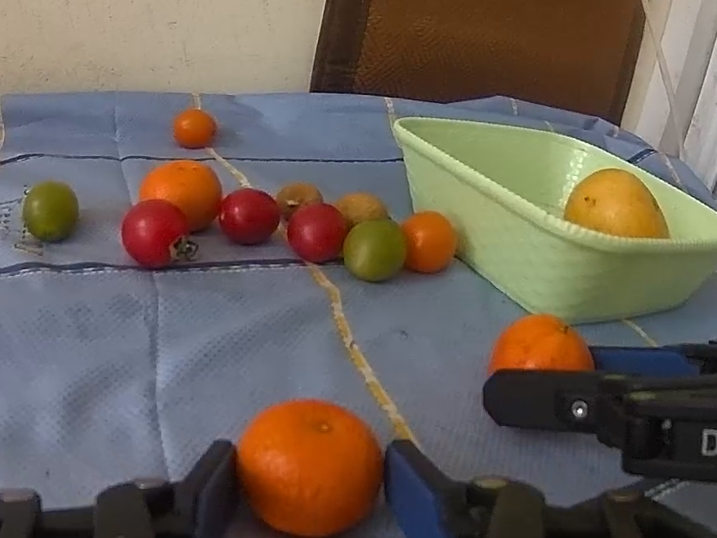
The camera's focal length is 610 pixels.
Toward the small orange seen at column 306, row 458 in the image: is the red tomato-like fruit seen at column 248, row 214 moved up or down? Down.
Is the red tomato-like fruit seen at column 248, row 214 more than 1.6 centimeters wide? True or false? True.
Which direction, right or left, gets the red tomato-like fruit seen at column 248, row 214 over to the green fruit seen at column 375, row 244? Right.
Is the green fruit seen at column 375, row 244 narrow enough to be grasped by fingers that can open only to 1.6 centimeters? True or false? False.
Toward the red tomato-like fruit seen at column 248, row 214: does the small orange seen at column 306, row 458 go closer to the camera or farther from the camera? Farther.
